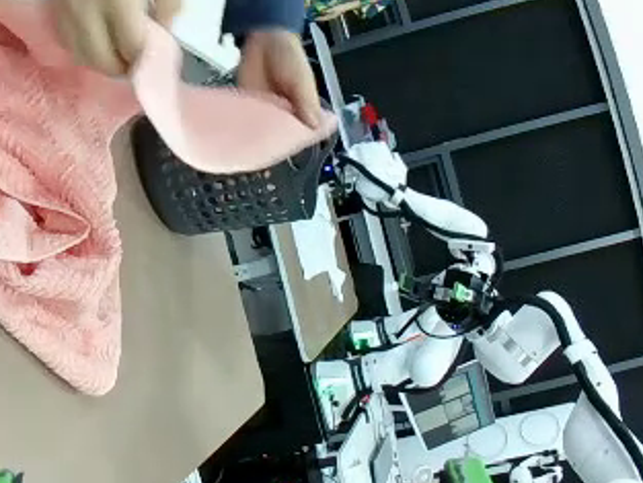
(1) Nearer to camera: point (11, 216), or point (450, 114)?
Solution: point (11, 216)
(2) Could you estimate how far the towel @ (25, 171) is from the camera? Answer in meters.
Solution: approx. 0.625m
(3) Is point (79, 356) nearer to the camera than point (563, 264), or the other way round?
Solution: point (79, 356)
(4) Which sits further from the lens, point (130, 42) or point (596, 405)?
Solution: point (596, 405)
